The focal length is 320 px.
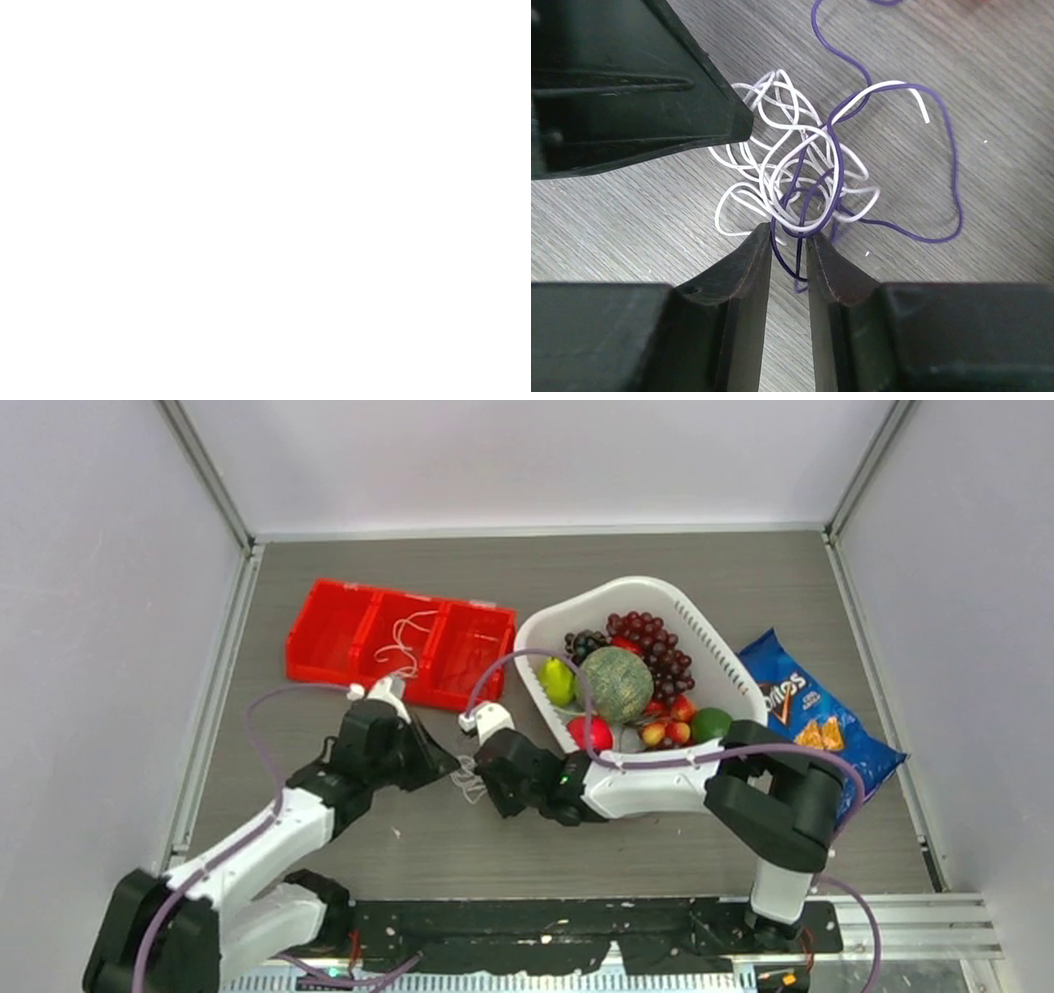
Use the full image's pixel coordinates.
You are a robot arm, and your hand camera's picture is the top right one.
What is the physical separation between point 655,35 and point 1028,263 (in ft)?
0.609

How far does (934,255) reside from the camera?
0.159 meters

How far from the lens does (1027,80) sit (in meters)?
0.145

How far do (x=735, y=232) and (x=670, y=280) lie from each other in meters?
0.047

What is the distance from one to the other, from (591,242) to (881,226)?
0.161m

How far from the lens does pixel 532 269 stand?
0.187m

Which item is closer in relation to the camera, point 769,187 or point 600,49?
point 600,49

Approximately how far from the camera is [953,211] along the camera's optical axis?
156 millimetres

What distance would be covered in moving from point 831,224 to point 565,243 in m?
0.152

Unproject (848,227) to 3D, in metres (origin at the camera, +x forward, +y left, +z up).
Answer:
(0.162, -0.028, -0.016)

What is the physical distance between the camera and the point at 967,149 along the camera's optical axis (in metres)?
0.152

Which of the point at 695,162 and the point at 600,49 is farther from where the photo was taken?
the point at 695,162

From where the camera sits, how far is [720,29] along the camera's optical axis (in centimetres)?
15.9

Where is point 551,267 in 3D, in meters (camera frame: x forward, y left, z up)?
(0.186, 0.142, -0.042)

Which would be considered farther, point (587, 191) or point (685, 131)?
point (587, 191)

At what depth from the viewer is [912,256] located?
0.526 ft

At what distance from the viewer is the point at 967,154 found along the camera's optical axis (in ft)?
0.499
